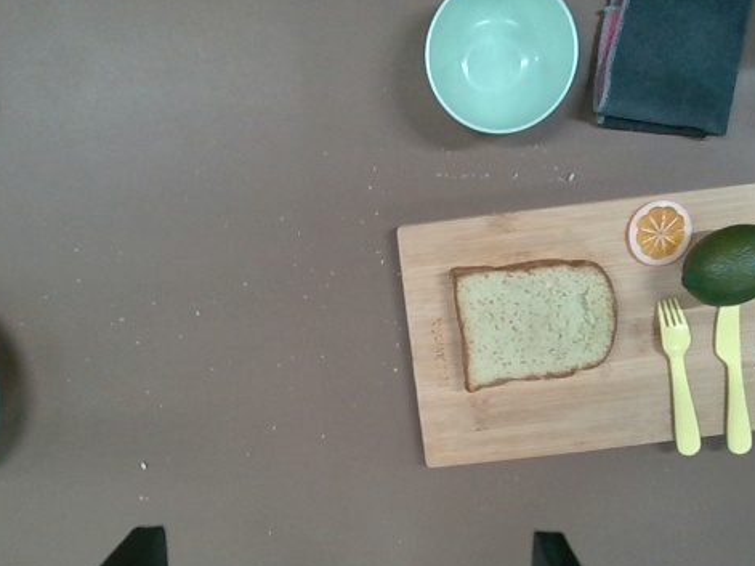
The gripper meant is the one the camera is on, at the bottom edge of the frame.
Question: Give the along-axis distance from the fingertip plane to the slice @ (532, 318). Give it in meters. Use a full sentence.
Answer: For the fingertips to be even with the slice @ (532, 318), the arm must advance 0.407 meters.

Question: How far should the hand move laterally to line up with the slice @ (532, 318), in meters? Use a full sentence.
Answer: The side-to-side move that centers the gripper on the slice @ (532, 318) is 0.139 meters to the right.

